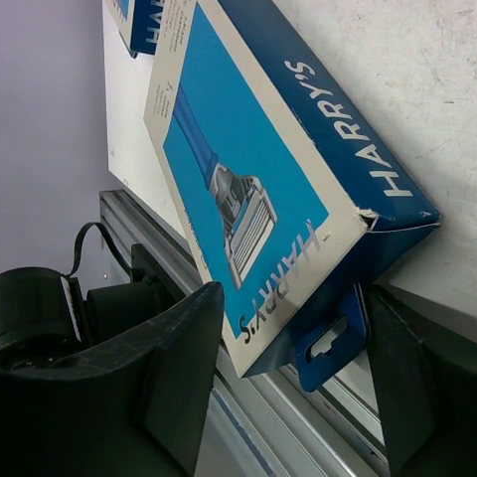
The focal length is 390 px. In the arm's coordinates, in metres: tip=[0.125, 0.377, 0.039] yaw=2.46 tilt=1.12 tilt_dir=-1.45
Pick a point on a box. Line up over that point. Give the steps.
Box: pixel (298, 206)
Where the gripper would land: (285, 286)
Gap right in the image ≈ 0.010 m
Gap up in the image ≈ 0.032 m
Image right, in the arm's axes = (cos(yaw), sin(yaw)) = (cos(2.46), sin(2.46)) = (-0.777, 0.630)
Image up, in the arm's axes = (-sin(yaw), cos(yaw)) = (-0.630, -0.777)
Move = gap right × image right + gap up × image up = 0.010 × (-0.777, 0.630) + 0.032 × (-0.630, -0.777) = (-0.028, -0.019) m
Target = tip + move = (0.125, 0.377) + (-0.028, -0.019) = (0.097, 0.358) m
Length of the move = √((-0.028)² + (-0.019)²) = 0.034 m
Lined up to begin with (within 0.02 m)? 0.034 ≥ 0.02, so no
